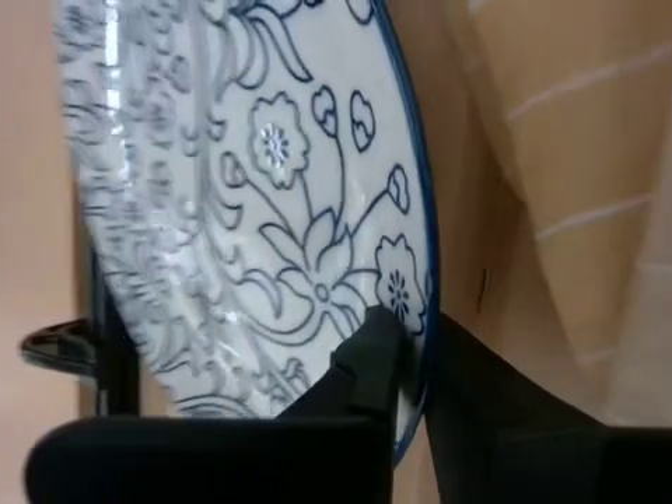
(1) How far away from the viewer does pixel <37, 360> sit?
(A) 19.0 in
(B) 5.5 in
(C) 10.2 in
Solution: C
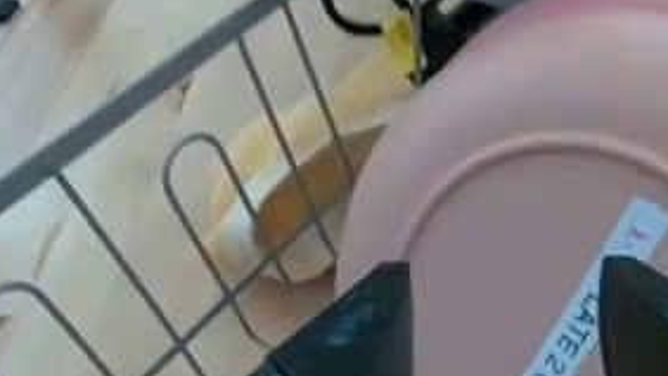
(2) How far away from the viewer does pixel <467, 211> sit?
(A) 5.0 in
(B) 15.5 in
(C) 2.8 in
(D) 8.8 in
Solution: D
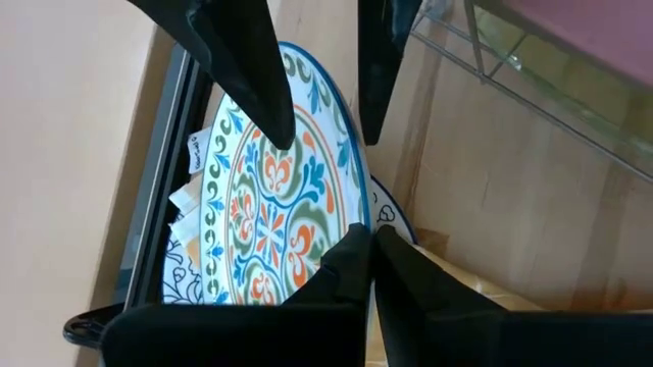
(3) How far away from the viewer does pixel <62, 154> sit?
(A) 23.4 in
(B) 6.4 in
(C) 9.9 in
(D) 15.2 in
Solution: D
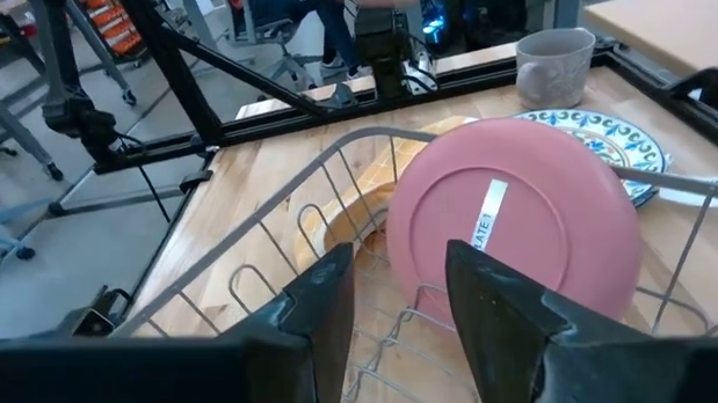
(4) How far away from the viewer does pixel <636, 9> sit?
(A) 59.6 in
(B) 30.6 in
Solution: B
